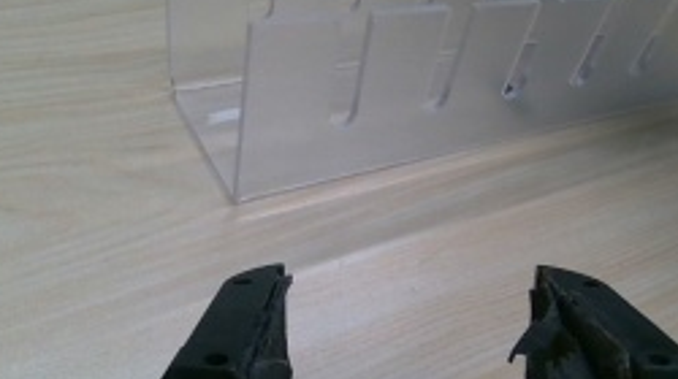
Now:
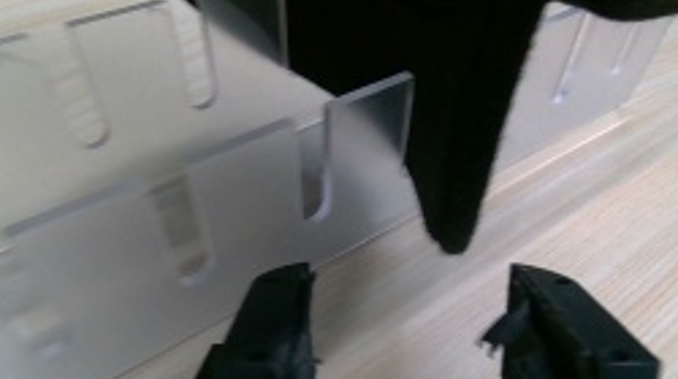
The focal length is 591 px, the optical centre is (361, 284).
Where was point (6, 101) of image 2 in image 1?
out of view
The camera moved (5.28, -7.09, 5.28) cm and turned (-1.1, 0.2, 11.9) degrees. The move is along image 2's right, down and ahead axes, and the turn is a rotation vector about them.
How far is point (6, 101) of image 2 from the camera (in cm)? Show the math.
In image 1: out of view, so can't triangulate
Estimated depth ≈ 16.0 cm
